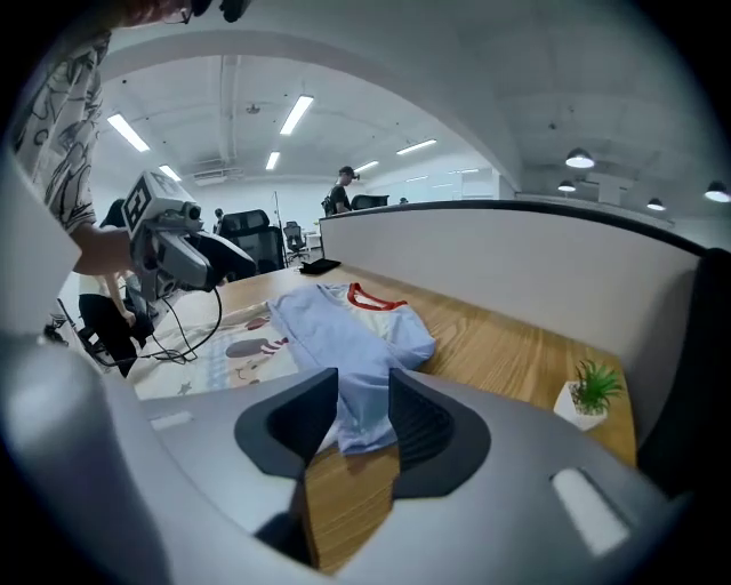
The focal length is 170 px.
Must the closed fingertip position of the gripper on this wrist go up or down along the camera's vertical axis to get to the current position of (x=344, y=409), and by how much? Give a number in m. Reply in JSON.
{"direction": "down", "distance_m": 0.092}

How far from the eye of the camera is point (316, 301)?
448mm

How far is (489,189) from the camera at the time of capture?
3461mm

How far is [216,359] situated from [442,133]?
564.5 cm

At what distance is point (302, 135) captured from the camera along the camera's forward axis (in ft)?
11.261

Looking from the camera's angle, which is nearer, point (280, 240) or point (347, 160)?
point (280, 240)

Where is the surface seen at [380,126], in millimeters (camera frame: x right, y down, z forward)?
(393, -4016, 3435)

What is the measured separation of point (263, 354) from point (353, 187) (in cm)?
661.4

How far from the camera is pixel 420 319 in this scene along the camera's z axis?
0.367m

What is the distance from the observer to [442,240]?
0.428m

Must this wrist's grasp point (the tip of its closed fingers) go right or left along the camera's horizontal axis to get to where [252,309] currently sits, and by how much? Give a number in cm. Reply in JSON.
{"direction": "left", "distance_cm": 28.9}

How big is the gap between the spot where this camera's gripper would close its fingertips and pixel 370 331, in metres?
0.204

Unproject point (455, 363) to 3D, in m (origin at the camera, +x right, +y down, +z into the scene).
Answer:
(0.140, 0.122, 0.239)

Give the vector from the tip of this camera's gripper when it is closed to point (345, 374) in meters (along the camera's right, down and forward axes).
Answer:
(-0.019, 0.065, 0.109)

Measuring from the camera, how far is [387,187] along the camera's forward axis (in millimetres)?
5720

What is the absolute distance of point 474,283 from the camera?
1.284 ft

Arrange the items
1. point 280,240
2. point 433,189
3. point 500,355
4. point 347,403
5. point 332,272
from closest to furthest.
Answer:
1. point 347,403
2. point 500,355
3. point 332,272
4. point 280,240
5. point 433,189

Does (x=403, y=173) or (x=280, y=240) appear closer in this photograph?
(x=280, y=240)

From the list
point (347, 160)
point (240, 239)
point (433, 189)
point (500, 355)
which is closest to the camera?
point (500, 355)

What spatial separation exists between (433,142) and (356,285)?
464.8 cm

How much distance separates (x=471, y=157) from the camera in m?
3.425

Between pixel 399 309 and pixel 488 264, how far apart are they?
23.5cm

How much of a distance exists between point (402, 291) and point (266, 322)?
38.0 centimetres

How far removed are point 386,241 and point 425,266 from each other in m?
0.173

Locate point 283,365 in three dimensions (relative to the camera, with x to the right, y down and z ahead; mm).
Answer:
(-133, 130, 254)

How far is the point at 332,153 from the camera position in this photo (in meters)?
4.709

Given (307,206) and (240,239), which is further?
(307,206)
